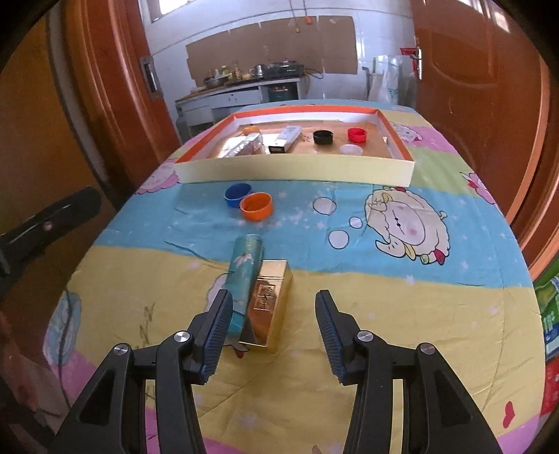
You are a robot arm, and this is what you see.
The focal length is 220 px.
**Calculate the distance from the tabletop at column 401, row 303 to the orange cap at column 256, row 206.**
roughly 15.4 centimetres

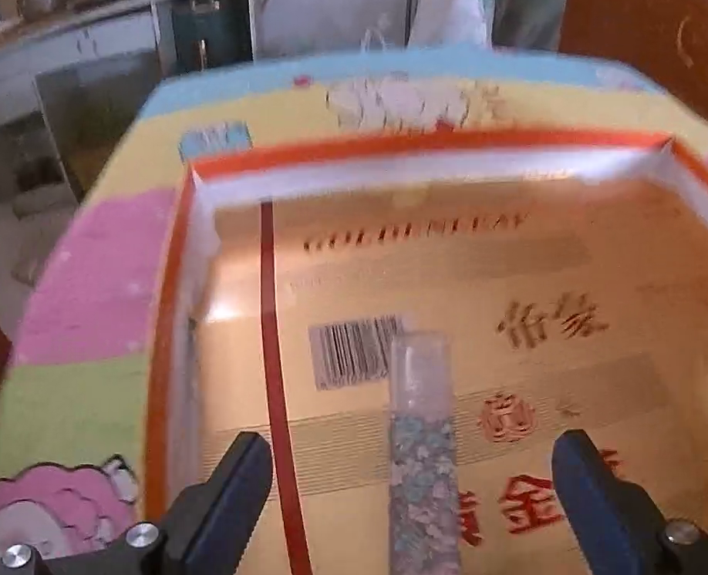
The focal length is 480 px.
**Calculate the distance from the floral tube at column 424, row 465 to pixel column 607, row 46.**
roughly 96.0 centimetres

